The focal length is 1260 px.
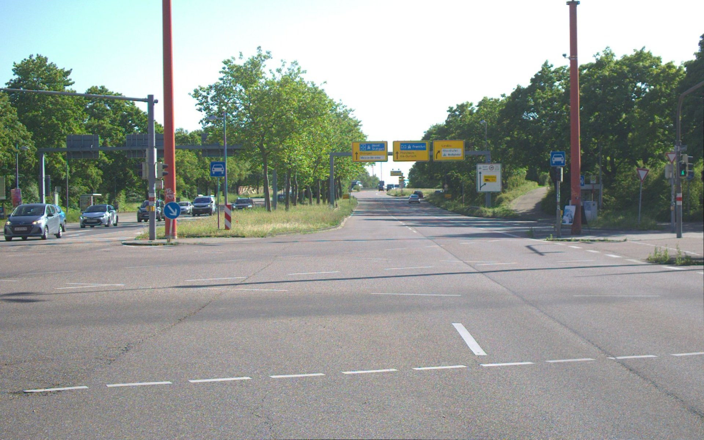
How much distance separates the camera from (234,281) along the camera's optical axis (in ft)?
76.2

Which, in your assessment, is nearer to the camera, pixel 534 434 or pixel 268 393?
pixel 534 434

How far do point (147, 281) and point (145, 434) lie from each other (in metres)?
14.8

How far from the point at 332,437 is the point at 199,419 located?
113 centimetres

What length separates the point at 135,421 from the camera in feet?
29.4

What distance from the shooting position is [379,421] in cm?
896

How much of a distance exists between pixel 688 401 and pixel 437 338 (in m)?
4.48

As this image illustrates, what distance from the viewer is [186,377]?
11.1m

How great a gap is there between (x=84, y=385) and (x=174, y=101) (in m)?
37.8

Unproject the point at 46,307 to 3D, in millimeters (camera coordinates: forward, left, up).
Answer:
(17887, 4326, -1292)

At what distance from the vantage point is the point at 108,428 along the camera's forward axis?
344 inches

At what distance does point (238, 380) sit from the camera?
10.8 meters

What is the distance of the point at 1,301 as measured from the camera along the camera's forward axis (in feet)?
61.8

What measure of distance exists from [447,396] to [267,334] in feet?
14.6

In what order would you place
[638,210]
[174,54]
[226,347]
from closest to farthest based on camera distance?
[226,347]
[174,54]
[638,210]

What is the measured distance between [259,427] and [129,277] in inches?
637

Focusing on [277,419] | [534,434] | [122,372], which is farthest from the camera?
[122,372]

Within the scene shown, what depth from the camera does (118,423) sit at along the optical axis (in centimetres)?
892

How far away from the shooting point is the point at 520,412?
9.31 m

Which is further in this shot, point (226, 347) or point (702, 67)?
point (702, 67)

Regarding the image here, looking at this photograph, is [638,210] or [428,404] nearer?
[428,404]

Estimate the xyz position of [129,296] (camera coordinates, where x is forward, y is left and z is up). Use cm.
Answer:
(1969, 345, -127)

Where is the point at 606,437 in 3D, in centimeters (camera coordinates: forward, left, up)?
(833, -170, -147)
